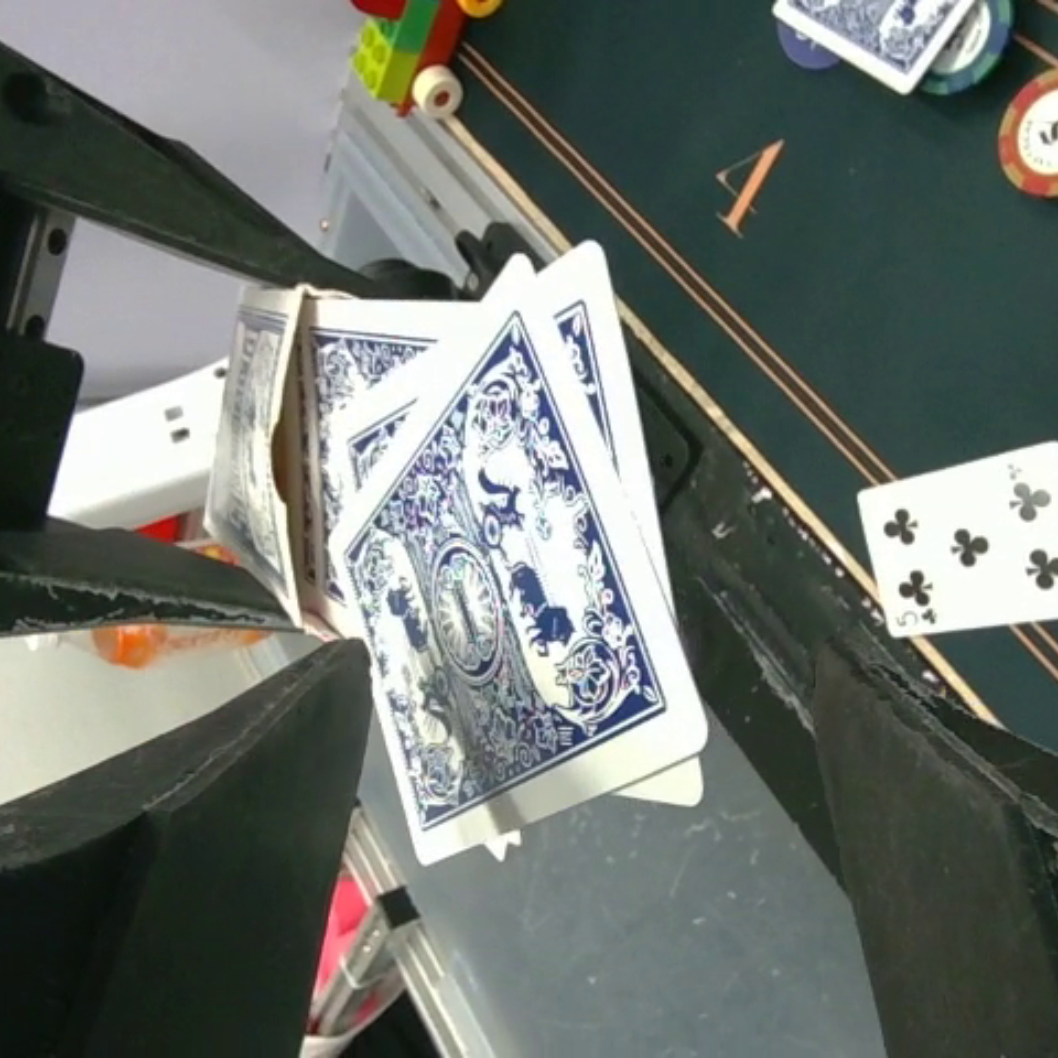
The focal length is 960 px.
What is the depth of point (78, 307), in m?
0.67
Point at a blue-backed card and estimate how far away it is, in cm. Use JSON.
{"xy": [538, 706], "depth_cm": 12.6}
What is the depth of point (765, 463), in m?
0.44
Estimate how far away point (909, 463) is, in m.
0.39
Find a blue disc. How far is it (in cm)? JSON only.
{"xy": [812, 56], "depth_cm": 38.6}
